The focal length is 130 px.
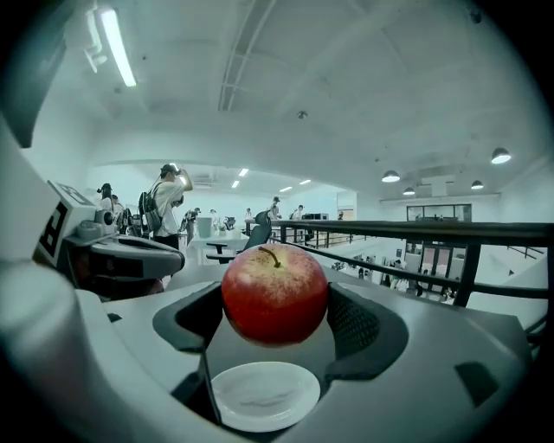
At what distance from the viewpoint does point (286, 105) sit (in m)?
2.33

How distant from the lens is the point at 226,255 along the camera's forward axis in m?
1.01

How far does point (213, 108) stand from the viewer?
7.098 feet

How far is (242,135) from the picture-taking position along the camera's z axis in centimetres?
255.0

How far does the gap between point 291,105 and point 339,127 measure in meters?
1.43

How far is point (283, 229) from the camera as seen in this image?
1.38 meters

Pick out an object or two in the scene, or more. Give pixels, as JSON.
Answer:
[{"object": "empty plate", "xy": [264, 395]}, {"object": "apple", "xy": [275, 293]}]

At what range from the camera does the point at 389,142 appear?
2771mm

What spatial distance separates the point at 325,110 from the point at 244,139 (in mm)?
1958

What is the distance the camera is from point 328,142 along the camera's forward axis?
3.34m

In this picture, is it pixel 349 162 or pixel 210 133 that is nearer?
pixel 210 133

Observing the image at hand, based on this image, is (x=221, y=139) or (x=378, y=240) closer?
(x=221, y=139)

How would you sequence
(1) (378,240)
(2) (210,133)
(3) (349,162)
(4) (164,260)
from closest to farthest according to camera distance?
1. (4) (164,260)
2. (2) (210,133)
3. (3) (349,162)
4. (1) (378,240)

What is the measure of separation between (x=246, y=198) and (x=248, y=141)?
10.996 feet

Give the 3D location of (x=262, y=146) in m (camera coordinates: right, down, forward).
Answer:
(-0.307, -1.669, 2.772)

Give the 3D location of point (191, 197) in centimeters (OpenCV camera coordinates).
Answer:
(-400.3, -102.2, 555.0)

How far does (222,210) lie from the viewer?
6035 millimetres

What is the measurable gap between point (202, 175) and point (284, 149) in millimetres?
4531
